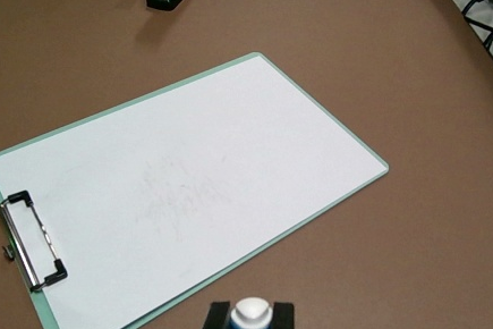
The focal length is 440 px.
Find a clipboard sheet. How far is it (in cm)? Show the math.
Location: (160, 192)
Endpoints: (56, 251), (348, 131)
Span in the image = √((348 − 56)² + (251 − 131)²) = 316 px
Real span ≈ 28.1 cm
Depth = focal length × real span ÷ span in the image = 440 × 28.1 ÷ 316 = 39.1 cm
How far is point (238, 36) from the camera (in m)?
0.540
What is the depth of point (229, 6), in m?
0.586
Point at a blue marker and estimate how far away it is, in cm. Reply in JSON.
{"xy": [251, 317], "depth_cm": 15.3}
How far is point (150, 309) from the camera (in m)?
0.311
